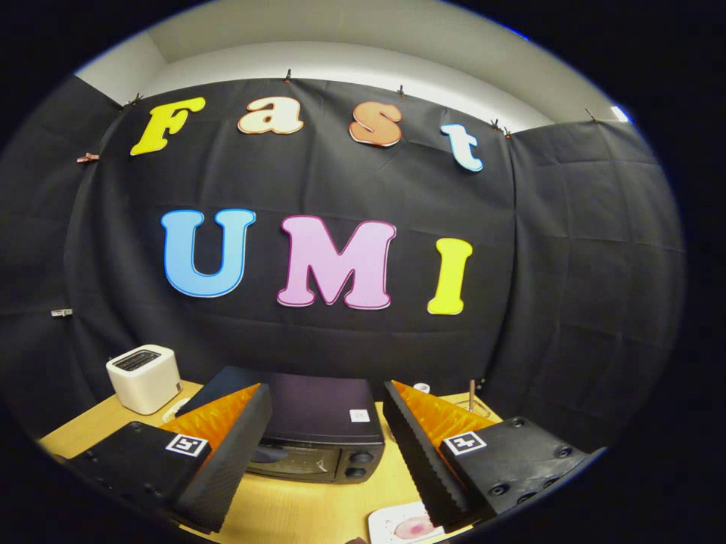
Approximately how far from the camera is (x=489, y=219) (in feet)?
2.971

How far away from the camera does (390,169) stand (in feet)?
2.606

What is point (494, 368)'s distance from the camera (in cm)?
92.9

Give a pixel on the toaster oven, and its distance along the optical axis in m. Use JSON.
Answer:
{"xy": [315, 434], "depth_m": 0.281}

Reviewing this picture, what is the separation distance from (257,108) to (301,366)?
3.563 feet

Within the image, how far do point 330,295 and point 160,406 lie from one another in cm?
63.7

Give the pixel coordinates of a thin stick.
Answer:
(472, 394)

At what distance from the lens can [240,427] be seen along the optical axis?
79mm

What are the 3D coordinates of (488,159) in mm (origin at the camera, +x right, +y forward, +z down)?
(587, 913, -587)

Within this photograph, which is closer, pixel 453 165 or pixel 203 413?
pixel 203 413

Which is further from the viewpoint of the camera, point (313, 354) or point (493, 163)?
point (493, 163)

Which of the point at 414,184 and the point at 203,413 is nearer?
the point at 203,413

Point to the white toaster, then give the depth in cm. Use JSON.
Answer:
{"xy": [144, 377], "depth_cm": 35.1}

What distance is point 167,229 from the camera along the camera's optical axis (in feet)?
2.000

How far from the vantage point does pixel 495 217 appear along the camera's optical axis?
0.912m

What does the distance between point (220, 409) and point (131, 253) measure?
0.864 meters

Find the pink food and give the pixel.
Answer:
(413, 528)

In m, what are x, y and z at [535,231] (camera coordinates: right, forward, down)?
(0.782, 0.899, -0.213)

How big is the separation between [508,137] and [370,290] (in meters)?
1.189

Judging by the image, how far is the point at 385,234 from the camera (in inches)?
31.01

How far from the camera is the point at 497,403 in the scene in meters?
0.878
